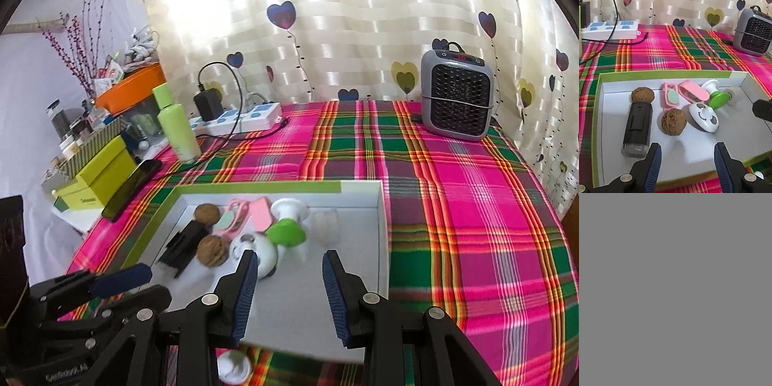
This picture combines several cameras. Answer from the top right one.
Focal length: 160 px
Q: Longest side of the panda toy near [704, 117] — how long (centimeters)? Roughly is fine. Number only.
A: 4
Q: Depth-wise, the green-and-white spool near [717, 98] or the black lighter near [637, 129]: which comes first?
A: black lighter
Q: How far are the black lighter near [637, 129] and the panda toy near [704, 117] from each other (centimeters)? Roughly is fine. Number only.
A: 8
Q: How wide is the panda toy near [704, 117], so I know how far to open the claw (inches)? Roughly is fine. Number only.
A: 1
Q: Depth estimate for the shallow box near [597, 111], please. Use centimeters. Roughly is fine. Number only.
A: 16
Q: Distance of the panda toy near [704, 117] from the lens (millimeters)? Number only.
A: 190
